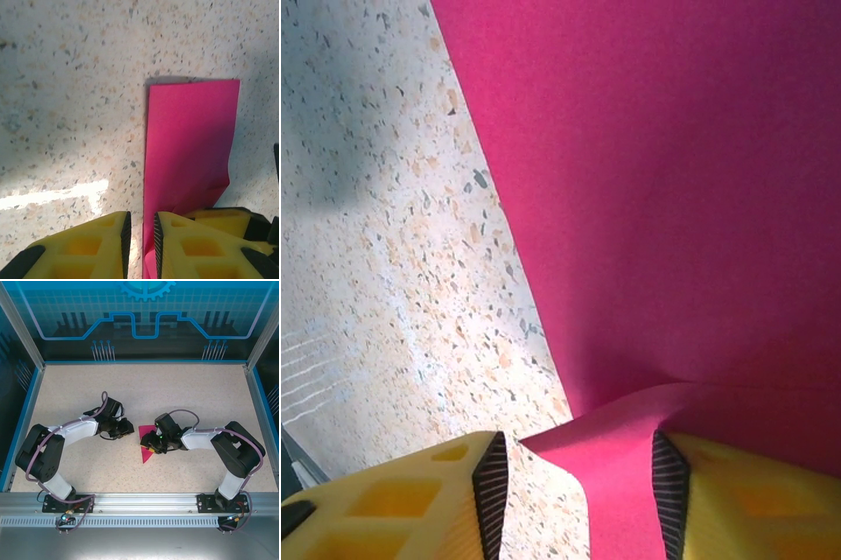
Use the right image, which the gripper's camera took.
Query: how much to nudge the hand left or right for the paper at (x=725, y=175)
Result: right by 1.9 cm
